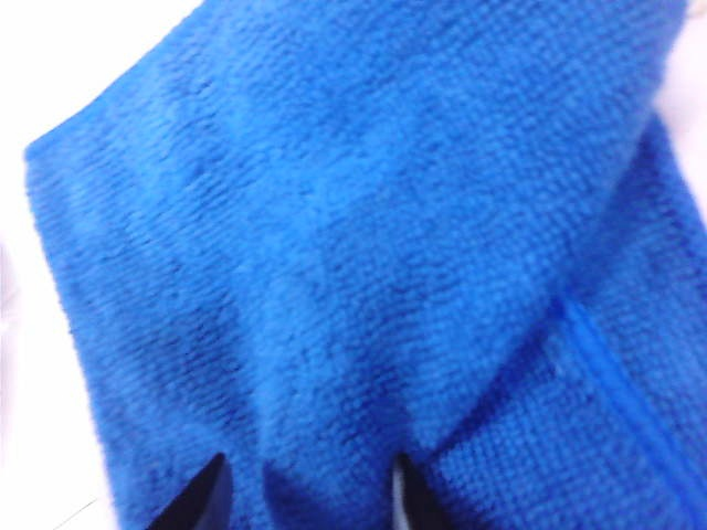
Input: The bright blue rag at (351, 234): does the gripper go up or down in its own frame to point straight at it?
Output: up
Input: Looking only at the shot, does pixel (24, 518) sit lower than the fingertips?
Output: yes
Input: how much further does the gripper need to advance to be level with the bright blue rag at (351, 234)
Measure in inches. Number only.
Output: 0.9
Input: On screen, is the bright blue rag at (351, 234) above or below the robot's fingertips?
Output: above
